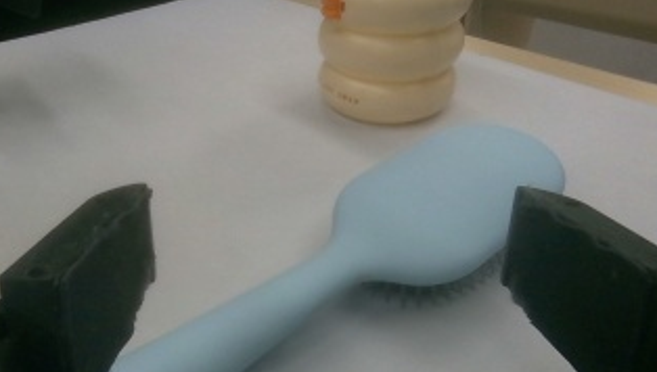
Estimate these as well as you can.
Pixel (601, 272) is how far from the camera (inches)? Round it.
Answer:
3 in, roughly.
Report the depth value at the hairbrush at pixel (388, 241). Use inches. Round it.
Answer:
Looks like 8 in.
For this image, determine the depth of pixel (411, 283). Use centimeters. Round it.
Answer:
20 cm or so.
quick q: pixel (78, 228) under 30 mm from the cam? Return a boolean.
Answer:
false
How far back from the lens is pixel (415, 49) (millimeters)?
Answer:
It's 296 mm away.
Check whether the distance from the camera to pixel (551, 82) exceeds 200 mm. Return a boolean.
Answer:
true
